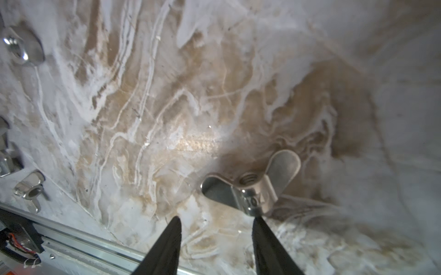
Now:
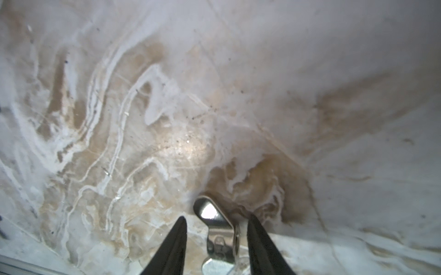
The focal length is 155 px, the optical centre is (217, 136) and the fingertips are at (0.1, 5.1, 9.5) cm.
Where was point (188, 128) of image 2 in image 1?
[223, 43]
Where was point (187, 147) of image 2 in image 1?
[221, 69]
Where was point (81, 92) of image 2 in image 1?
[115, 21]
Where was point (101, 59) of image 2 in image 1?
out of view
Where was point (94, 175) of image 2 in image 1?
[125, 119]
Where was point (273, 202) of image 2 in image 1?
[321, 129]
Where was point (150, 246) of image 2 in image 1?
[177, 199]
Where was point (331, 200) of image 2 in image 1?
[401, 118]
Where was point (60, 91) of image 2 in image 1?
[96, 24]
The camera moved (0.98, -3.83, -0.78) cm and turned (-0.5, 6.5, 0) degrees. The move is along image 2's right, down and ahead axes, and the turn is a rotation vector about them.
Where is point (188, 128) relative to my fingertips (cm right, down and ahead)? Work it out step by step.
Match in image 1: (223, 43)
Lens distortion: small
Without the rotation = (223, 43) rotated by (0.5, -6.5, 0) degrees = (205, 41)
Parallax in y = 41 - 128 = -87 px
Pixels from centre = 41 - 136 = -95 px
Depth = (focal length × move down - pixels from centre × move ahead) / parallax = (155 × (-3.83) - (-95) × (-0.78)) / (-87) = (-593.65 - 74.1) / (-87) = -667.75 / (-87) = 7.7 cm
Right of the camera = (x - centre x) × depth / focal length = (188 - 217) × 7.7 / 155 = -1.4 cm
Down from the camera = (y - centre y) × depth / focal length = (128 - 136) × 7.7 / 155 = -0.4 cm
From the fingertips = (right, down, depth) - fingertips = (-1.4, -0.4, 7.7) - (0.1, 5.1, 9.5) = (-1.5, -5.5, -1.8) cm
Between the fingers? no
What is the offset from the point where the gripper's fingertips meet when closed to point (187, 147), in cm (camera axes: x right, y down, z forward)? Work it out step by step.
Match in image 1: (221, 69)
Lens distortion: small
Without the rotation = (221, 69) rotated by (0.5, -6.5, 0) degrees = (203, 67)
Parallax in y = 67 - 147 = -80 px
Pixels from centre = 67 - 136 = -69 px
Depth = (focal length × move down - pixels from centre × move ahead) / parallax = (155 × (-3.83) - (-69) × (-0.78)) / (-80) = (-593.65 - 53.82) / (-80) = -647.47 / (-80) = 8.1 cm
Right of the camera = (x - centre x) × depth / focal length = (187 - 217) × 8.1 / 155 = -1.6 cm
Down from the camera = (y - centre y) × depth / focal length = (147 - 136) × 8.1 / 155 = 0.6 cm
From the fingertips = (right, down, depth) - fingertips = (-1.6, 0.6, 8.1) - (0.1, 5.1, 9.5) = (-1.7, -4.5, -1.4) cm
Between the fingers? no
